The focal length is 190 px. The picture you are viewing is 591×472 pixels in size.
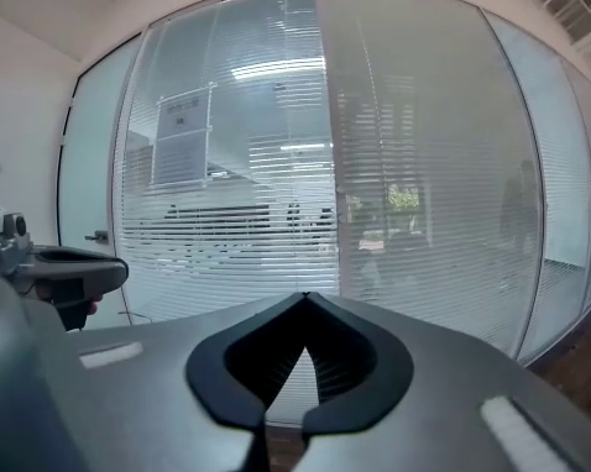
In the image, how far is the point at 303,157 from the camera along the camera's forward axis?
548mm

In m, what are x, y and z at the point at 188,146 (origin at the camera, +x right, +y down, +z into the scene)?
(-0.404, -0.319, 0.596)

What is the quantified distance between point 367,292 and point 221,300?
1.650 ft

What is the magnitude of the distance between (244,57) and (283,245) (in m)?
0.735

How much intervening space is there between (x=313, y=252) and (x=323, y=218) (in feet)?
0.370

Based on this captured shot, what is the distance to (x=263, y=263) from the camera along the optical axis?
0.612m

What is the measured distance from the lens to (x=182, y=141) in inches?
23.51

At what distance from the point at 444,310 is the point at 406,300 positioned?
0.564ft

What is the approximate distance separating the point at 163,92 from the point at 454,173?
119.9 centimetres

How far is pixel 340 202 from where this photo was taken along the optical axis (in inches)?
21.60

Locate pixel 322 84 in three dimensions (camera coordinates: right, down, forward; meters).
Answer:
(0.083, -0.509, 0.501)

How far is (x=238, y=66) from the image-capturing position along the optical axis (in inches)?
20.81

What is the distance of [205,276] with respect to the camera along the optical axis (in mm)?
650

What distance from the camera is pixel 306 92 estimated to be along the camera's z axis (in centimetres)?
51.4

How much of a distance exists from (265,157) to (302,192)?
168mm

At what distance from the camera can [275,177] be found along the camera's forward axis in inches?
22.43

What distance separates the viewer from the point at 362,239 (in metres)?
0.554

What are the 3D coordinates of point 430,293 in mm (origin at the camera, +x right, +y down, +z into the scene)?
(455, 211, 543)
